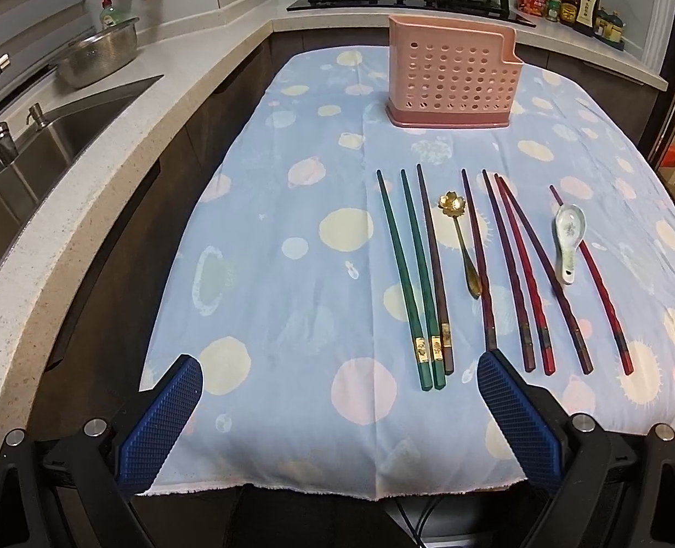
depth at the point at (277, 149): 39.9 cm
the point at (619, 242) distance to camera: 28.9 cm
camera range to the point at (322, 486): 22.1 cm
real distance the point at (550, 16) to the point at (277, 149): 130.5 cm
